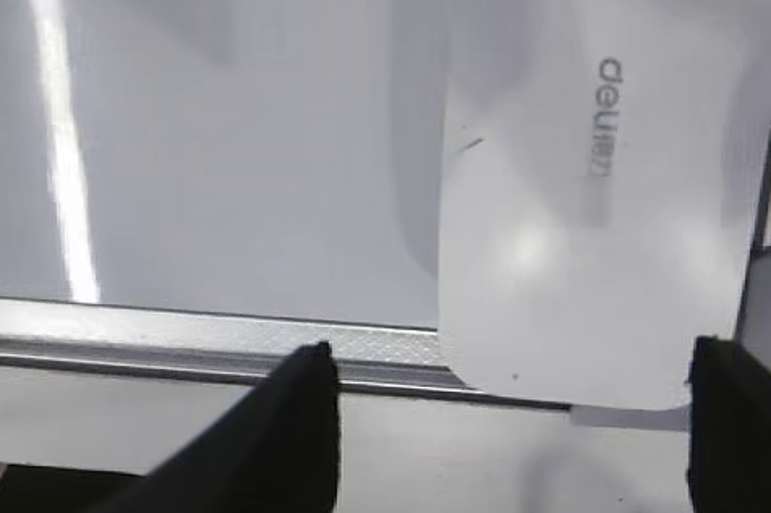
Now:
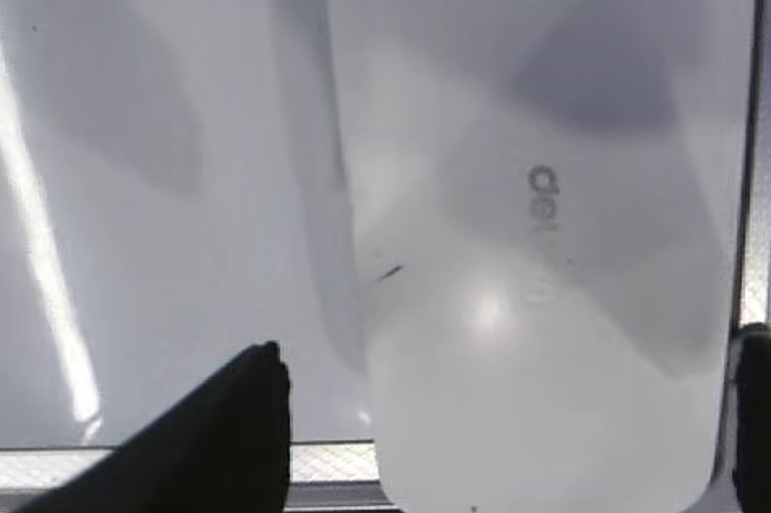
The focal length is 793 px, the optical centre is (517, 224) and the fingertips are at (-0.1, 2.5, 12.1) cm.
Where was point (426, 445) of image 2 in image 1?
[485, 314]
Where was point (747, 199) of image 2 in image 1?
out of view
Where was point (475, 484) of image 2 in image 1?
[523, 357]
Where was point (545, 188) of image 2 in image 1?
[611, 78]
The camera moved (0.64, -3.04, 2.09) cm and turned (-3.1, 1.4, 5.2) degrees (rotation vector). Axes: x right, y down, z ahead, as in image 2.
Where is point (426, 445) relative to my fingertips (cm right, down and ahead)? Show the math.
In image 1: (485, 314)
Lens distortion: small
Corrected for the turn = (485, 314) rotated by (3.1, -1.4, -5.2) degrees = (472, 274)
Disparity in y = 274 − 445 = -171 px
Pixels from centre = 274 − 224 = 50 px
Depth = (focal length × move down − pixels from centre × move ahead) ÷ disparity = (793 × (-3.04) − 50 × 2.09) ÷ (-171) = (-2410.72 − 104.5) ÷ (-171) = -2515.22 ÷ (-171) = 14.7 cm
Right of the camera = (x − centre x) × depth ÷ focal length = (426 − 517) × 14.7 ÷ 793 = -1.7 cm
Down from the camera = (y − centre y) × depth ÷ focal length = (445 − 224) × 14.7 ÷ 793 = 4.1 cm
From the fingertips = (right, down, depth) − fingertips = (-1.7, 4.1, 14.7) − (-0.1, 2.5, 12.1) = (-1.6, 1.6, 2.6) cm
Would the fingertips close on that exact spot? no
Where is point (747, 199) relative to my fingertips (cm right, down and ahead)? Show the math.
In image 1: out of view, so can't triangulate
Depth ≈ 16.0 cm
Right of the camera = (x − centre x) × depth ÷ focal length = (747 − 517) × 16.0 ÷ 793 = 4.6 cm
Down from the camera = (y − centre y) × depth ÷ focal length = (199 − 224) × 16.0 ÷ 793 = -0.5 cm
From the fingertips = (right, down, depth) − fingertips = (4.6, -0.5, 16.0) − (-0.1, 2.5, 12.1) = (4.7, -3.0, 3.9) cm
Would the fingertips close on that exact spot? no
